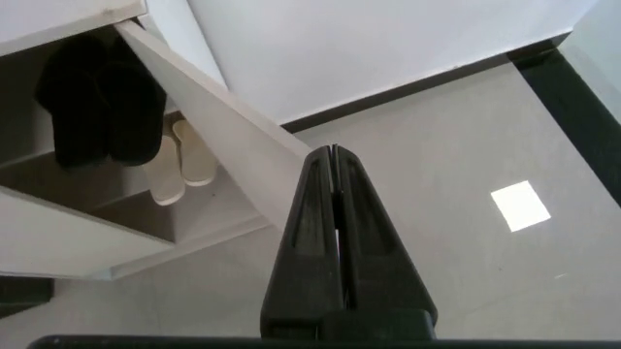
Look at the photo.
Comparing how far the surface at (7, 147) and the surface at (52, 246) are from the camera, the farther is the surface at (52, 246).
Of the surface at (135, 102) and the surface at (114, 169), the camera is farther from the surface at (114, 169).
The surface at (89, 288) and the surface at (94, 152) differ in depth, and the closer of them is the surface at (94, 152).
